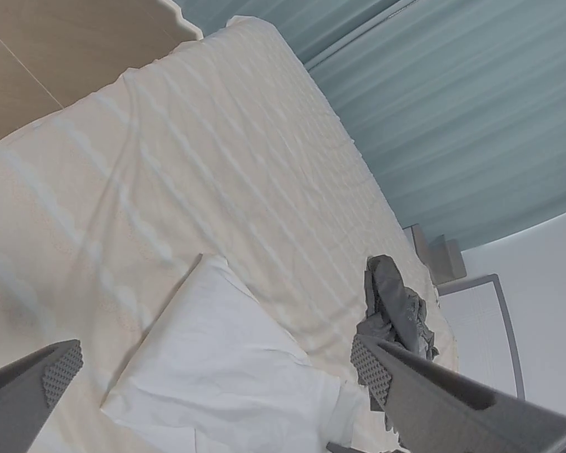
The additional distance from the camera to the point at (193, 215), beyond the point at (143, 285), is 97 mm.
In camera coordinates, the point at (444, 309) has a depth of 1862 mm.
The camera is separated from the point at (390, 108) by 1492 mm.
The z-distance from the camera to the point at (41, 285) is 184 mm.
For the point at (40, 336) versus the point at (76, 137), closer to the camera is the point at (40, 336).
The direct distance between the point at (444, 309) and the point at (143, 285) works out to 2076 mm.
